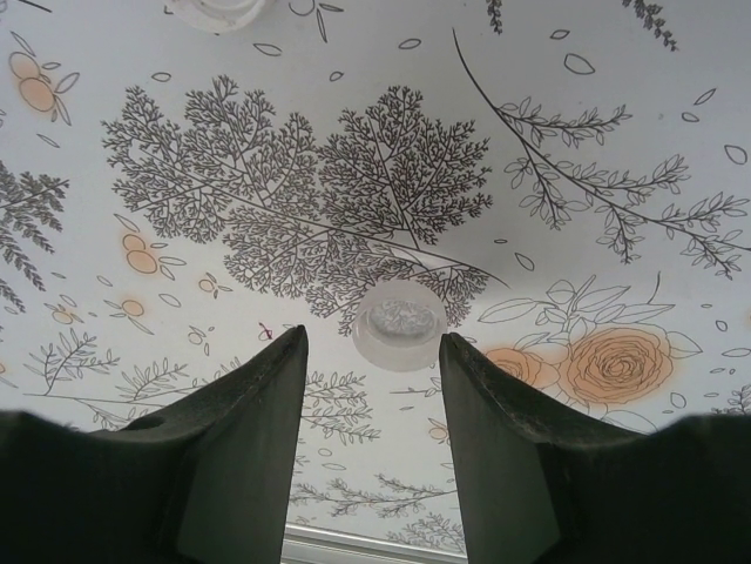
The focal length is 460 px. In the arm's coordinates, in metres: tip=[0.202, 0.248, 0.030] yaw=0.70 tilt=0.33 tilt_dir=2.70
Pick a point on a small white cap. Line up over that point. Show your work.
Small white cap: at (400, 322)
Spot straight below the gripper: (380, 303)
Offset right in the picture ~ 0.008 m
Offset up in the picture ~ -0.008 m
Picture right, in the arm's axes = (cos(yaw), sin(yaw)) = (cos(0.70), sin(0.70)) = (0.765, 0.644)
Picture up, in the arm's axes = (-sin(yaw), cos(yaw)) = (-0.644, 0.765)
Move = offset right * picture right + offset up * picture up = 0.008 * (0.765, 0.644) + (-0.008) * (-0.644, 0.765) = (0.011, -0.001) m
Goal = tip + move = (0.202, 0.248) + (0.011, -0.001) = (0.213, 0.247) m
Distance to move = sqrt(0.011**2 + (-0.001)**2) = 0.011 m
Lined up before moving (within 0.02 m)? 0.011 < 0.02, so yes
